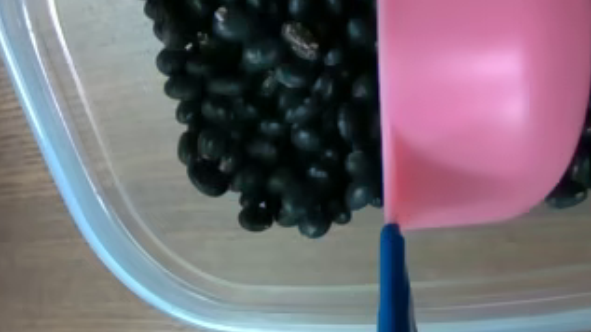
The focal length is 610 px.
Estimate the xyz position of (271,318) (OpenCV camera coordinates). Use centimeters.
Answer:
(-0.5, 3.6, 14.4)

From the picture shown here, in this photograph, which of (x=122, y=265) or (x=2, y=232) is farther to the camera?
(x=2, y=232)

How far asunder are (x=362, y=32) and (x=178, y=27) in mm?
47

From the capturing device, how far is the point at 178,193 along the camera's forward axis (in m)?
0.235

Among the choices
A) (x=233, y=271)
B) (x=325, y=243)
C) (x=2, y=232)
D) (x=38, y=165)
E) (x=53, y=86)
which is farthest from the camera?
(x=2, y=232)

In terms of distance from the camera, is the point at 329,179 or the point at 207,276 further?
the point at 207,276

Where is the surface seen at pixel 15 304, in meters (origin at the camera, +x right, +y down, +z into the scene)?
(-0.124, 0.063, 0.295)

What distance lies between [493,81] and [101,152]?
0.174 metres

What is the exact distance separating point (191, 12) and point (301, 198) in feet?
0.178

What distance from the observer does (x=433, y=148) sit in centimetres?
11.0

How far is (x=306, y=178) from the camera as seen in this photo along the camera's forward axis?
16.5 cm

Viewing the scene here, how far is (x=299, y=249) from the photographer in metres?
0.222

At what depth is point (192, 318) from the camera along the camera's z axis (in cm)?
14.7

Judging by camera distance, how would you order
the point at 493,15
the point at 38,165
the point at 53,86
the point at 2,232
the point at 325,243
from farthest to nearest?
the point at 2,232 > the point at 38,165 > the point at 325,243 > the point at 53,86 > the point at 493,15

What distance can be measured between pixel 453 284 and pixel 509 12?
120mm

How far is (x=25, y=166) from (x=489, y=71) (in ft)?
0.691

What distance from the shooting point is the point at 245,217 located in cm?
16.9

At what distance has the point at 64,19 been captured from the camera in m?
0.228

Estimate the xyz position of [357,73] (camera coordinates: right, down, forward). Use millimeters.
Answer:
(16, -23, 150)

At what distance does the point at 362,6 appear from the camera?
0.144 m

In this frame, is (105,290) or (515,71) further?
(105,290)

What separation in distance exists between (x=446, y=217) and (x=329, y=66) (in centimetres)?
5.4

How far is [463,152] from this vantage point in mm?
109
